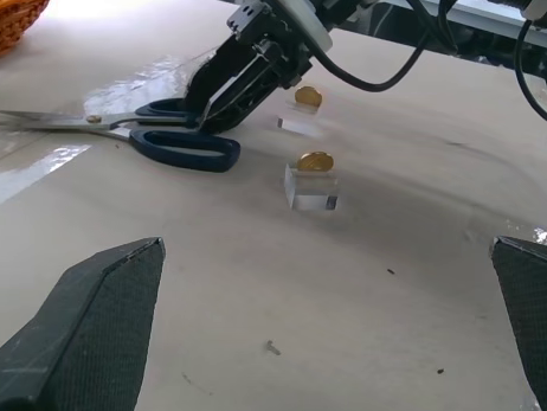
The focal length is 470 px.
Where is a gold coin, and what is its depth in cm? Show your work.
Pixel: (313, 160)
Endpoints: (298, 161), (333, 161)
Span in pixels = 333 − 298 = 35 px
True span ≈ 2.1 cm
Depth = focal length × true span ÷ span in pixels = 470 × 2.1 ÷ 35 = 28.2 cm
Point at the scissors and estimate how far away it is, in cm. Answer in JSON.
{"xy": [155, 145], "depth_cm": 32.7}
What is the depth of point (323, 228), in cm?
27.5
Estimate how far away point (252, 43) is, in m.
0.301
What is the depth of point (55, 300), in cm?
7.0
